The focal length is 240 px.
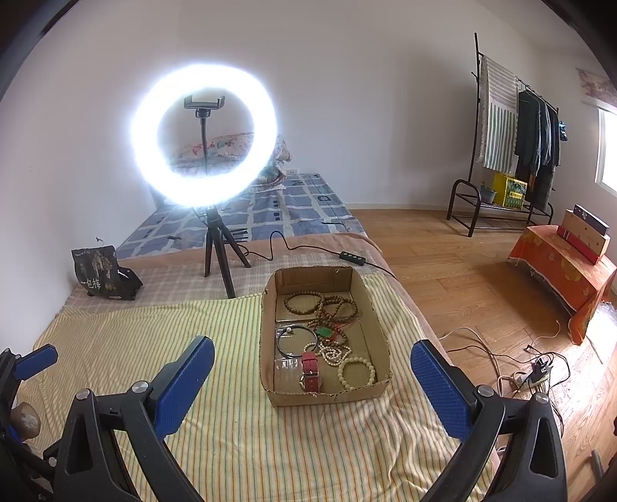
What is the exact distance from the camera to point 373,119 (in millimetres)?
1469

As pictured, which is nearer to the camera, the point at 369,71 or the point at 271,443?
the point at 271,443

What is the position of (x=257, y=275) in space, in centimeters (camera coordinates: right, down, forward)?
(-12.7, 1.7, 56.3)

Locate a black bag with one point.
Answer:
(100, 272)

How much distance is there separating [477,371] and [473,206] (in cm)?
185.6

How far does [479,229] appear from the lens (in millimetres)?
1611

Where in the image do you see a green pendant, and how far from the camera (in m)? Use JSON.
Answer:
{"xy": [326, 332], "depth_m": 0.400}

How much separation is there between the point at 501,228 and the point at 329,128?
175.3 cm

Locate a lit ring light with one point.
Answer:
[204, 135]

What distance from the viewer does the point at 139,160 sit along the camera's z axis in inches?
12.20

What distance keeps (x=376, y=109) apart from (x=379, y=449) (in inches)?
74.25

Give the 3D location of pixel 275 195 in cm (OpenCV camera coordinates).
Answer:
(-17.4, -36.5, 115.2)

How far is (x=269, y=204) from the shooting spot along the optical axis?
104.9cm

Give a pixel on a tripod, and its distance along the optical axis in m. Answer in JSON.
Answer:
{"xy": [218, 251], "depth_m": 0.473}

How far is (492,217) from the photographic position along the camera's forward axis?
6.057ft

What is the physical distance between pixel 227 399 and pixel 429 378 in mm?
312

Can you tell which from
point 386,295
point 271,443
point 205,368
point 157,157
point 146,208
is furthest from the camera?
point 146,208

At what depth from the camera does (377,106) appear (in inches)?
55.37

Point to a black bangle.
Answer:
[295,342]

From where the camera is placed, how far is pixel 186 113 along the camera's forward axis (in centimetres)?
121.0

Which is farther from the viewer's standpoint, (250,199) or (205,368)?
(250,199)

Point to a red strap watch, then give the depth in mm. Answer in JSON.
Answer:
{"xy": [309, 372], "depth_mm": 281}

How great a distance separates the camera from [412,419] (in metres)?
0.27
